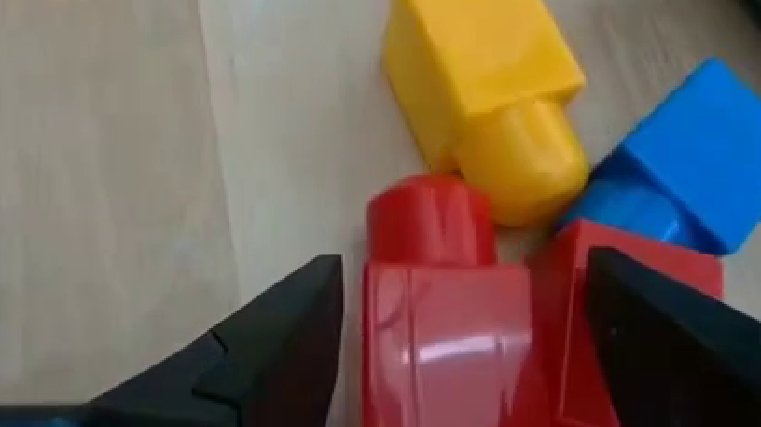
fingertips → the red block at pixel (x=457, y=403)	22 mm
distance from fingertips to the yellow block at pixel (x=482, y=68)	43 mm
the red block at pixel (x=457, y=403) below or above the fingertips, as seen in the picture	below
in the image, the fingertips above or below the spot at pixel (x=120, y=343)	above
